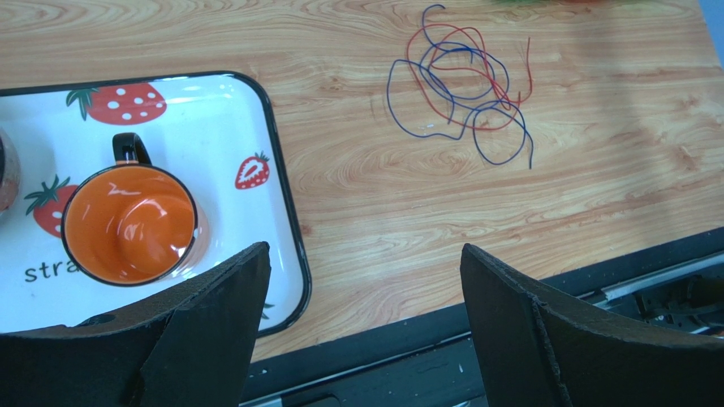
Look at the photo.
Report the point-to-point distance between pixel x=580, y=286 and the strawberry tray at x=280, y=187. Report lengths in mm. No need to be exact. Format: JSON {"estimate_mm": 395}
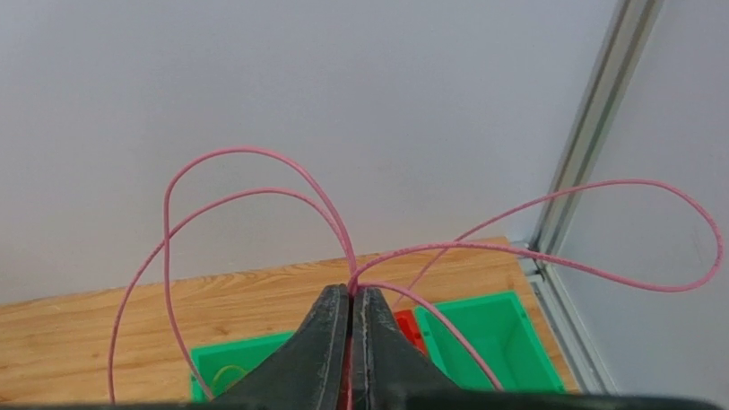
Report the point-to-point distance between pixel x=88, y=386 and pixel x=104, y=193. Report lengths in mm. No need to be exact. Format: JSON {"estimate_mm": 221}
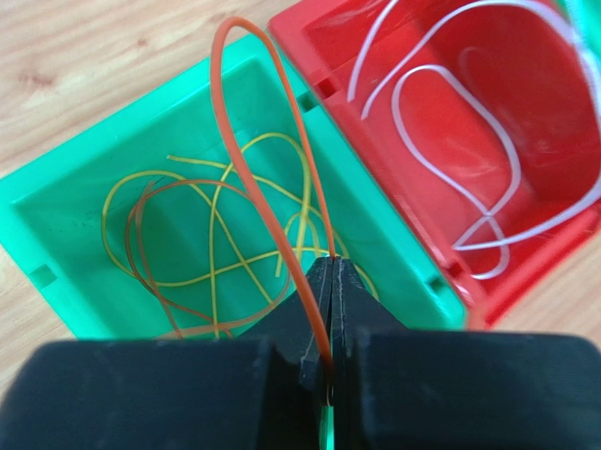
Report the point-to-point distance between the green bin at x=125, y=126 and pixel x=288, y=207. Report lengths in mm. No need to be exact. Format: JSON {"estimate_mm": 101}
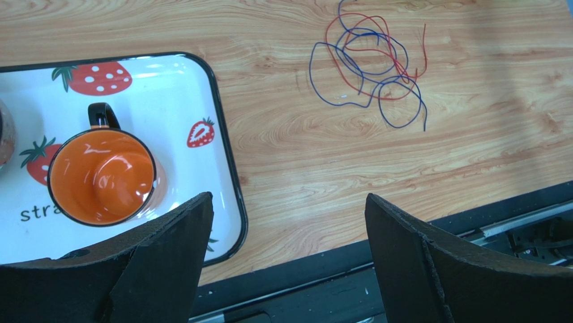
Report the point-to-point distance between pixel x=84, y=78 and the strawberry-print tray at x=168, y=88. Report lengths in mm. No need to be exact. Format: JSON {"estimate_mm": 94}
